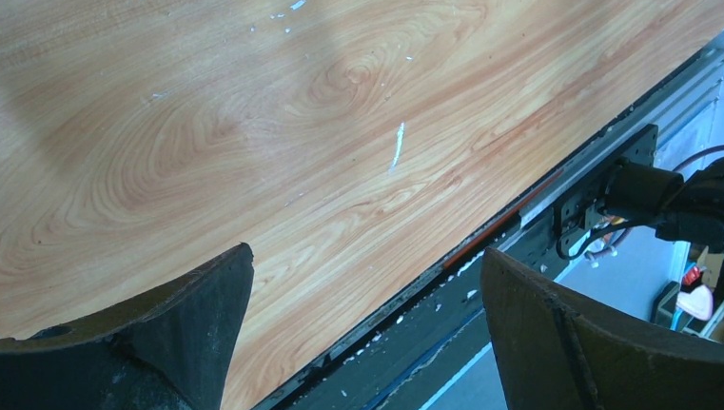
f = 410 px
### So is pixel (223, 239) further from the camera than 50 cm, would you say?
No

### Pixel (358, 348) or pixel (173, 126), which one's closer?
Pixel (173, 126), by the look of it.

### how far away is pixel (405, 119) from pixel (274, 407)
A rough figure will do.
I'd say 22 cm.

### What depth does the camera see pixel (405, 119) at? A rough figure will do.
About 27 cm.

